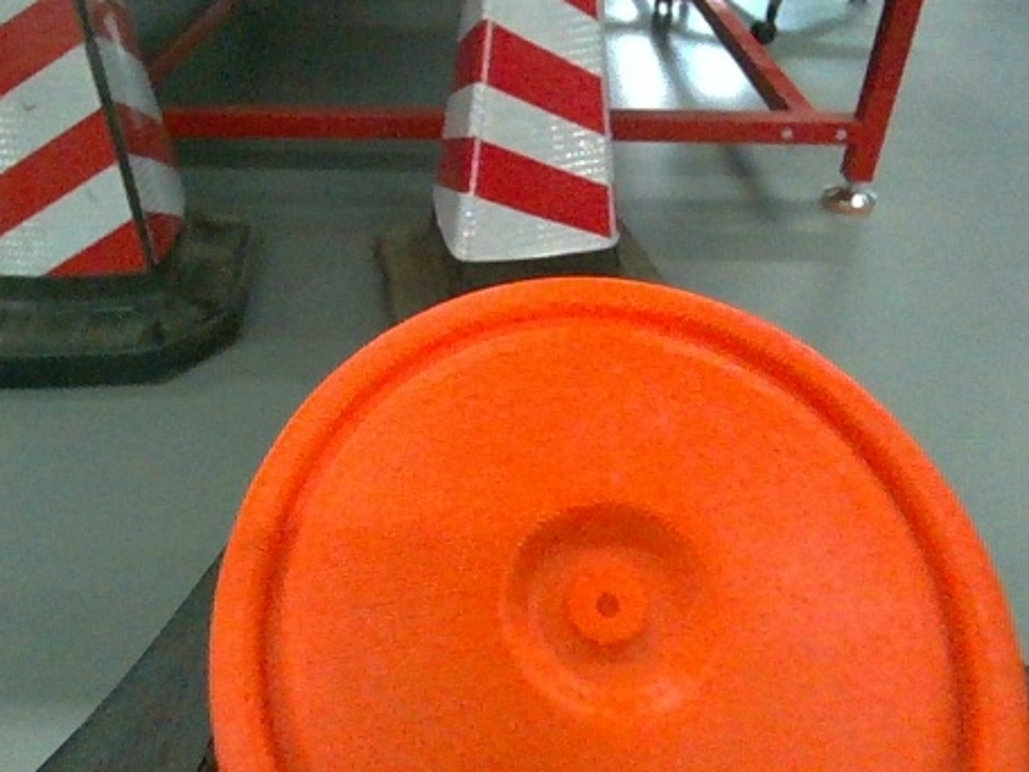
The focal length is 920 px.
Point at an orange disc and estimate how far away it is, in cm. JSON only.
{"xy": [585, 547], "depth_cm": 6.6}
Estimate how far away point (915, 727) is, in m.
0.062
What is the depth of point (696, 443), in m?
0.066
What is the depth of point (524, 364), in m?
0.067
